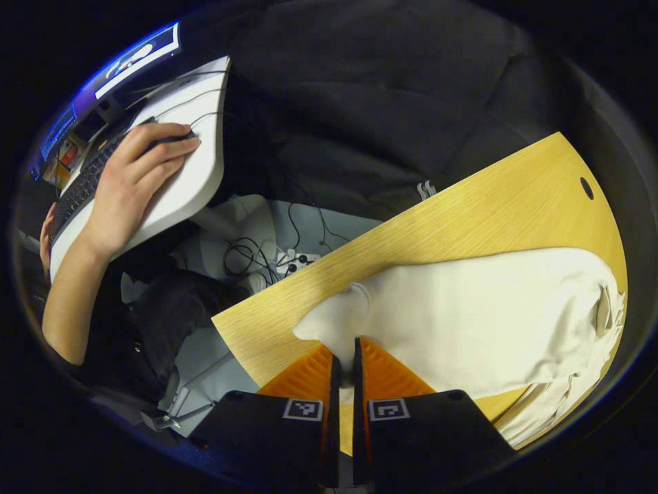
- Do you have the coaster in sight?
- No.
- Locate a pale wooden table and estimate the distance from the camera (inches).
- [462, 213], 6.8 inches
